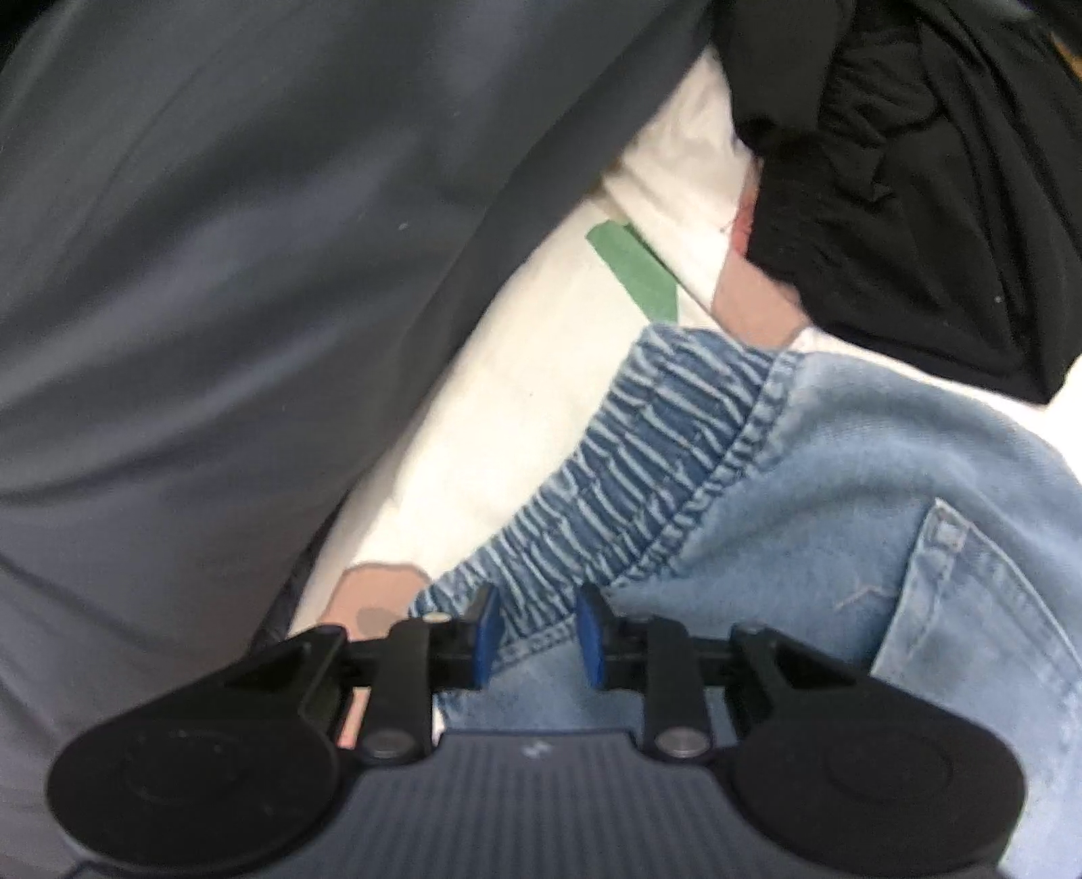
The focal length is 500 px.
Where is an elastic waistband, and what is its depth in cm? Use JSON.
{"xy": [689, 410], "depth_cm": 14.2}
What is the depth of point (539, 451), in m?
0.205
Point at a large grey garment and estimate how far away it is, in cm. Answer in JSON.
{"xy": [264, 211], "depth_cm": 12.0}
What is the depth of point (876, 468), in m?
0.120
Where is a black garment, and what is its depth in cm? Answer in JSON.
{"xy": [930, 264], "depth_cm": 14.3}
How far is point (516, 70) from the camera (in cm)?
13.5
